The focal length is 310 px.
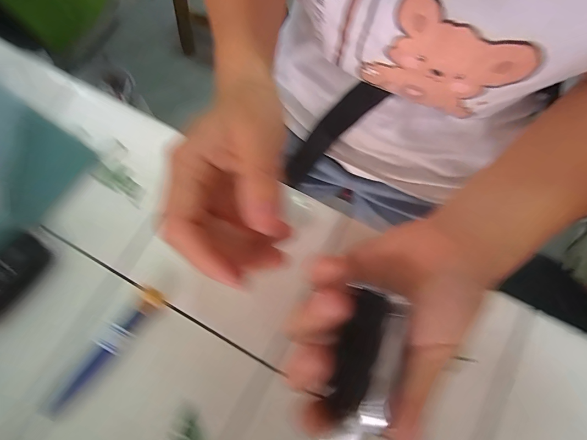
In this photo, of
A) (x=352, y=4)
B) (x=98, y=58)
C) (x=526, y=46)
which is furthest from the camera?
(x=98, y=58)

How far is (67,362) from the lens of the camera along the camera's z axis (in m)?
0.188

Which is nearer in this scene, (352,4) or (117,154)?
(352,4)

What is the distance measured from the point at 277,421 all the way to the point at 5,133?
27.5cm

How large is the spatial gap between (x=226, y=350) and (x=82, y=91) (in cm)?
22.6

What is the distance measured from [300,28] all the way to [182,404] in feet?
1.133

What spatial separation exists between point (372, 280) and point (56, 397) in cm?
19.4

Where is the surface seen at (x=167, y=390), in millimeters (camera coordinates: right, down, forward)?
(-74, 100, 185)

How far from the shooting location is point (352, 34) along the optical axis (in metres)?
0.224

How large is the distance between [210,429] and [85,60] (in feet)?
4.421

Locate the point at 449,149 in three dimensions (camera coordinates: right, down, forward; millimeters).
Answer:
(155, -70, 312)

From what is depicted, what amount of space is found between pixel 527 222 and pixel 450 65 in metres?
0.109

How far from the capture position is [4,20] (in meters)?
0.826

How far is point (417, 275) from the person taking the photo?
161 mm

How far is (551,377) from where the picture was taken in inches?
7.12

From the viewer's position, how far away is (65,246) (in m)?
0.207

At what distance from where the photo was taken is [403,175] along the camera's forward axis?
0.361m

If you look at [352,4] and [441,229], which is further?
[352,4]

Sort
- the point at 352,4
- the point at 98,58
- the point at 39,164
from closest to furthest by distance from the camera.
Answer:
the point at 352,4 < the point at 39,164 < the point at 98,58

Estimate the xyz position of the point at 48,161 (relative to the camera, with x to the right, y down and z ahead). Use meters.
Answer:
(-0.177, -0.042, 0.226)

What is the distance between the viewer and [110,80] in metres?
0.918

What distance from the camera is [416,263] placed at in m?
0.166

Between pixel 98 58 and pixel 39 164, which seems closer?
pixel 39 164
